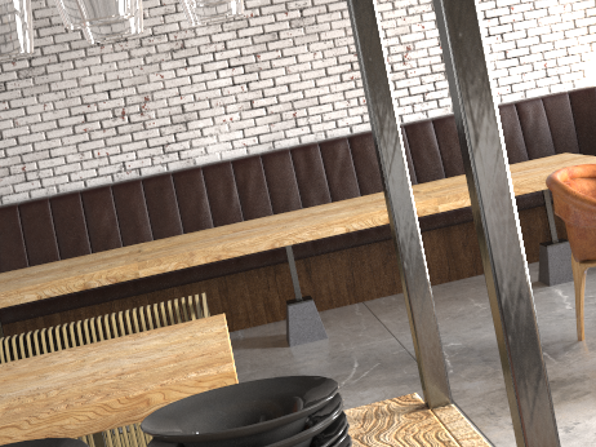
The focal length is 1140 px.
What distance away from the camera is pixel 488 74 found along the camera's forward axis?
1149mm

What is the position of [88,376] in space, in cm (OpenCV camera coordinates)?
(-69, 51, 391)

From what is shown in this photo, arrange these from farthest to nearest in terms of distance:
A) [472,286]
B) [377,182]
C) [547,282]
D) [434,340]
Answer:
[377,182] > [472,286] > [547,282] > [434,340]

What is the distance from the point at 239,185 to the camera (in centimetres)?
841

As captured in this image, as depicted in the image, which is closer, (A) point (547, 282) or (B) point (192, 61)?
(A) point (547, 282)

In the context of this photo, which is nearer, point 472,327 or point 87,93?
point 472,327

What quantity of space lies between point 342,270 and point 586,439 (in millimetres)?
3723

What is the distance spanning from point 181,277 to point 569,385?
135 inches

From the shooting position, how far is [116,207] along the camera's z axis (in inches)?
329

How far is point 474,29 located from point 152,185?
734 centimetres

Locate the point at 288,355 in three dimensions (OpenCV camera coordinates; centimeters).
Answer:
(-5, 79, 695)

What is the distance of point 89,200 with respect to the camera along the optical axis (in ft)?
27.4

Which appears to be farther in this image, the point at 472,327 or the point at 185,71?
the point at 185,71

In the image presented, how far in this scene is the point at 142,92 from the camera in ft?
28.8

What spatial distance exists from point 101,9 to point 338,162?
7.24 metres

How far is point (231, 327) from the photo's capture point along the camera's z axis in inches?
316

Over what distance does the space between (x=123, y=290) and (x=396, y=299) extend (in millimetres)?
1861

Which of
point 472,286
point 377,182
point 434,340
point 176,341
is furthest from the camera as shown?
point 377,182

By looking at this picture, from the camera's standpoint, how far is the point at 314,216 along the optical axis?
23.6ft

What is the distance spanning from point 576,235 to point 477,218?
443 centimetres

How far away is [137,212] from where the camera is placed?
27.4ft

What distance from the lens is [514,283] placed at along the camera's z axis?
1.17 m

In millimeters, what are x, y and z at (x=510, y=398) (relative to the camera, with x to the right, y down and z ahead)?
(225, 186, 1211)
